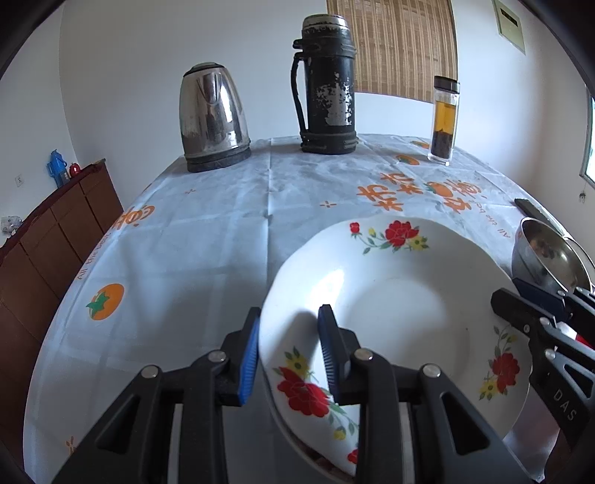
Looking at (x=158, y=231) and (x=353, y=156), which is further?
(x=353, y=156)

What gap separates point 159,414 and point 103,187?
7.982 ft

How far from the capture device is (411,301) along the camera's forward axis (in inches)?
5.96

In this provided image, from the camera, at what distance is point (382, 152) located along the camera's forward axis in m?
0.471

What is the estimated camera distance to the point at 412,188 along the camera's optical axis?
1.039 ft

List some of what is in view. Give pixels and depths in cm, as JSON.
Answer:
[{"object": "bench", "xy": [193, 238], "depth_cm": 25.5}, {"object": "floral plate", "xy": [390, 309], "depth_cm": 14.9}]

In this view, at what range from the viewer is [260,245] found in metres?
0.235

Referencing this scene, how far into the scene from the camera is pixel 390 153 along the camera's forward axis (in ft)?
1.526

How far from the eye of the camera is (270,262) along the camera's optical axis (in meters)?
0.214

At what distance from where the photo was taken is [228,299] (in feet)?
0.605

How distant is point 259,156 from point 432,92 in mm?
1896

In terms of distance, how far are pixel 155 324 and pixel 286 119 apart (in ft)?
5.661

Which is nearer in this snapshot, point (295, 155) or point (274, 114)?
point (295, 155)

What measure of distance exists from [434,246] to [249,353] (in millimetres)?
156

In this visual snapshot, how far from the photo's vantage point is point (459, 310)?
0.448 ft

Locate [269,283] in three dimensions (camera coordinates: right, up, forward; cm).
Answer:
(-1.8, -2.5, 19.5)

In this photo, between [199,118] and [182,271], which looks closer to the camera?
[182,271]

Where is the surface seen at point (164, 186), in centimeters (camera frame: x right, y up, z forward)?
(-26.4, 14.3, 41.0)
